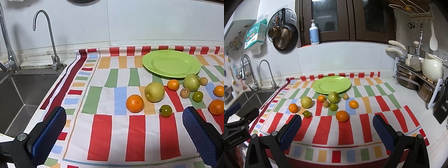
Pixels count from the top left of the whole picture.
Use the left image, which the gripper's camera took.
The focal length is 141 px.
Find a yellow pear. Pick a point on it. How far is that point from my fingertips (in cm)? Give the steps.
Where the fingertips would meet: at (123, 103), depth ≈ 13.1 cm
Yellow pear: at (154, 92), depth ≈ 32.2 cm
Forward = object depth - fingertip depth = 32.2 - 13.1 = 19.1 cm
Right of the fingertips ≈ 7.2 cm
Down from the fingertips ≈ 2.4 cm
Distance = √(forward² + right² + down²) = √(19.1² + 7.2² + 2.4²) = 20.6 cm
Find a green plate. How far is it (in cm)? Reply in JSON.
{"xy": [172, 63], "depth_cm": 50.9}
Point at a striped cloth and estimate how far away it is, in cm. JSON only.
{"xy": [144, 131], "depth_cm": 26.2}
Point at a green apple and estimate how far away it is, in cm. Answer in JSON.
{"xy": [192, 82], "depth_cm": 34.7}
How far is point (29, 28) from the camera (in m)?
0.558
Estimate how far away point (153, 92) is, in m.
0.322
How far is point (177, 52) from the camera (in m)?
0.567
